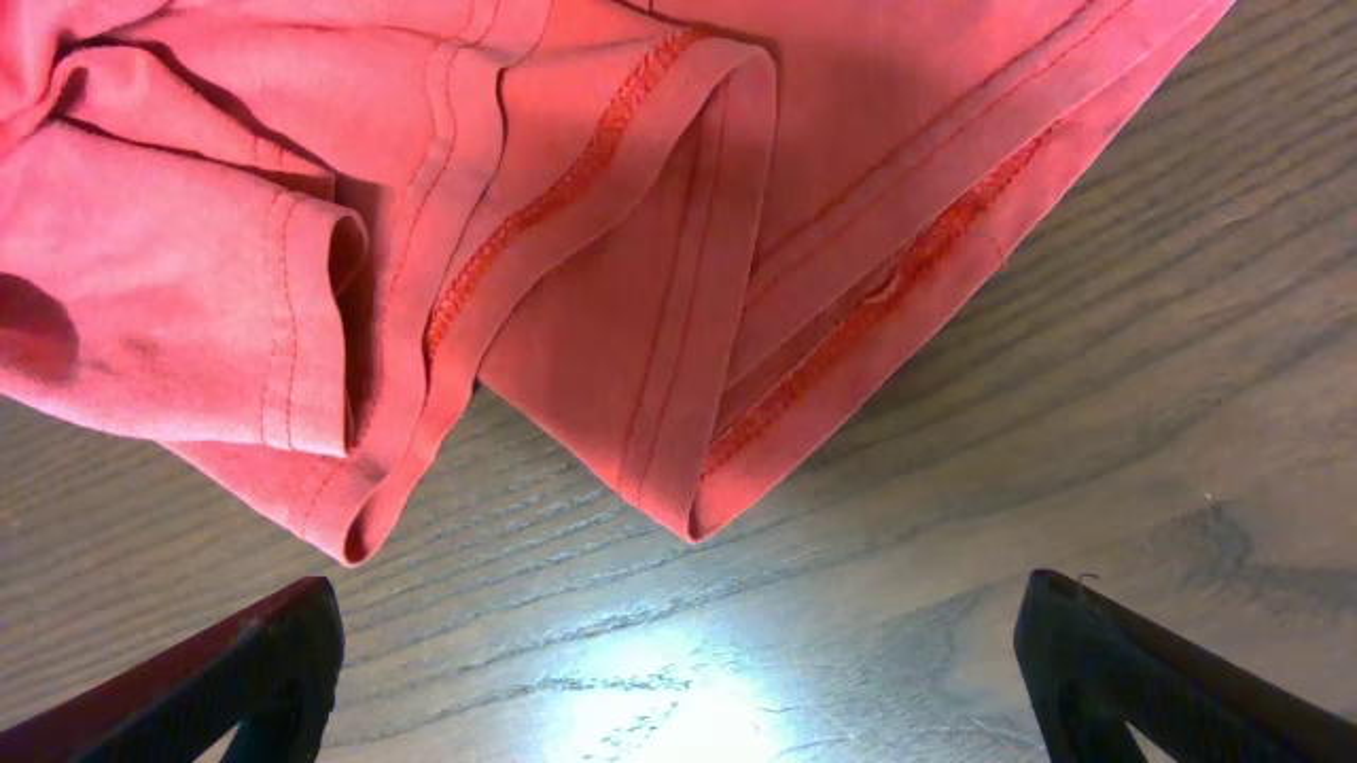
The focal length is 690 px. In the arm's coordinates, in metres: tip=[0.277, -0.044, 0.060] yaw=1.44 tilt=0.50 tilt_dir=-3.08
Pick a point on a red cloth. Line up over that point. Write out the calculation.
Red cloth: at (361, 202)
Going straight down, the gripper lands at: (702, 546)
Error right in the picture ≈ -0.085 m
Error up in the picture ≈ 0.083 m
Picture right, in the arm's axes = (cos(yaw), sin(yaw)) = (cos(1.44), sin(1.44)) = (0.130, 0.991)
Picture up, in the arm's axes = (-sin(yaw), cos(yaw)) = (-0.991, 0.130)
Move = error right × picture right + error up × picture up = -0.085 × (0.130, 0.991) + 0.083 × (-0.991, 0.130) = (-0.093, -0.073) m
New position = tip + move = (0.277, -0.044) + (-0.093, -0.073) = (0.184, -0.117) m
Distance to move = √((-0.093)² + (-0.073)²) = 0.118 m
Lined up before moving (within 0.02 m)? 0.118 ≥ 0.02, so no
